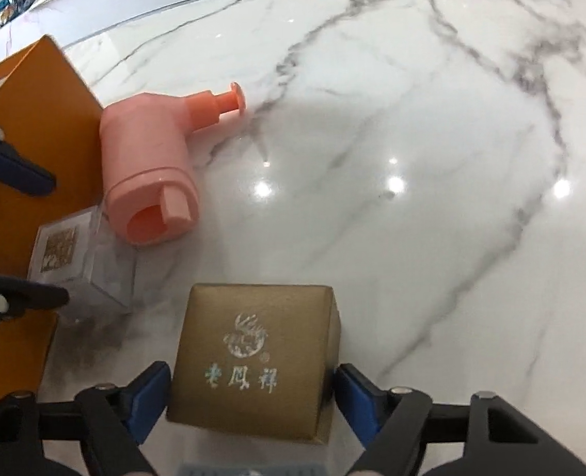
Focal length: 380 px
The marble table at column 441, row 148 to the surface at column 521, row 375, how far? Answer in mm.
=> 132 mm
Give the depth of the marble table at column 441, row 148 relative to the camera. Answer in mm.
=> 210 mm
Which has the larger distance to the camera, the surface at column 235, row 29 or the surface at column 521, row 375?
=> the surface at column 235, row 29
Answer this for the image: the surface at column 190, row 353 closer to the camera than the surface at column 282, row 40?
=> yes
From where this photo was taken, how far away is the surface at column 208, row 350? Answer in mm.
=> 121 mm
The surface at column 299, row 375 further away than the surface at column 117, row 427?
=> yes
Length of the straight line joining the surface at column 190, row 353 and the surface at column 235, row 29? Answer in mm.
=> 323 mm
